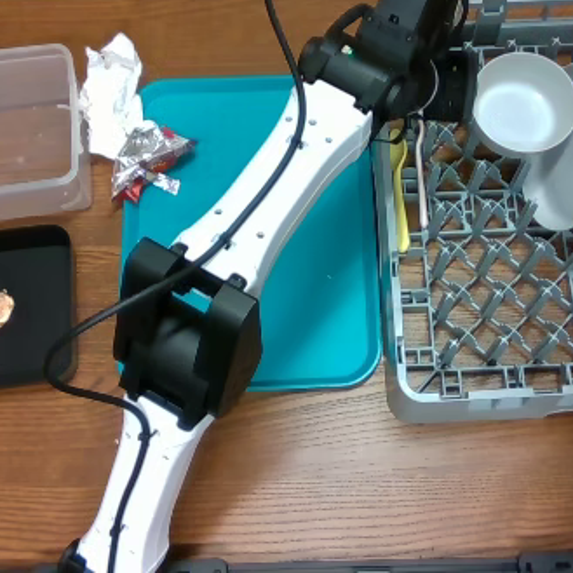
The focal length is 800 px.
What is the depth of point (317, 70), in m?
0.597
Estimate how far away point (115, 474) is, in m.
0.621
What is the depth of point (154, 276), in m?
0.516
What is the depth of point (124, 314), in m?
0.543
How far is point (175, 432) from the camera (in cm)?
58.0
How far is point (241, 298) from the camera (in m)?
0.511
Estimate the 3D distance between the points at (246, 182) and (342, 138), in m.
0.078
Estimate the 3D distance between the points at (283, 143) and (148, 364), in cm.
18.3
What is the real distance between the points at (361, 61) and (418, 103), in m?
0.136
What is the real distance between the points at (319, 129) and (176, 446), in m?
0.255
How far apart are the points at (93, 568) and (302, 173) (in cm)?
38.2
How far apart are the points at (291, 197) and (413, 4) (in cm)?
20.2
